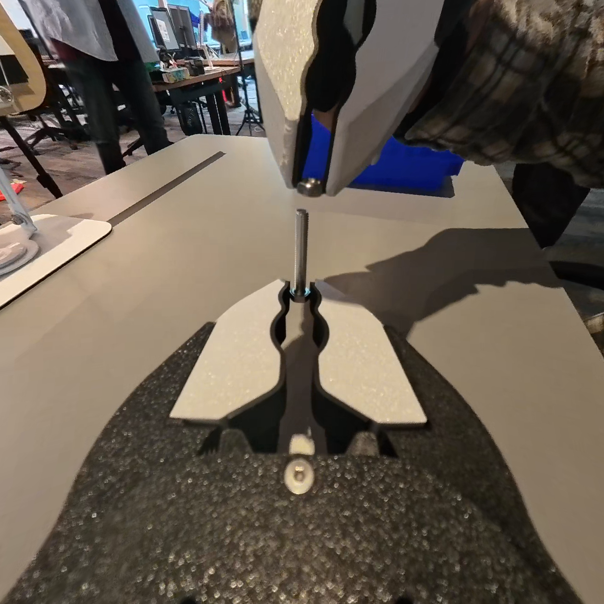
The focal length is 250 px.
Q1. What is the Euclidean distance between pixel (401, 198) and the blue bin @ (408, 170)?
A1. 2 inches

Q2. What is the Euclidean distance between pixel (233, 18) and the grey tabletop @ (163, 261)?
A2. 229 inches

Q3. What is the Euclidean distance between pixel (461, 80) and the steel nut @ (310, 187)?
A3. 6 inches

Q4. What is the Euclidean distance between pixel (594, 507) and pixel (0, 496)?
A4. 14 inches

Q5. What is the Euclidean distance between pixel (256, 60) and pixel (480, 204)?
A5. 17 inches

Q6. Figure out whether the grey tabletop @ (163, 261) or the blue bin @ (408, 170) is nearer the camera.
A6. the grey tabletop

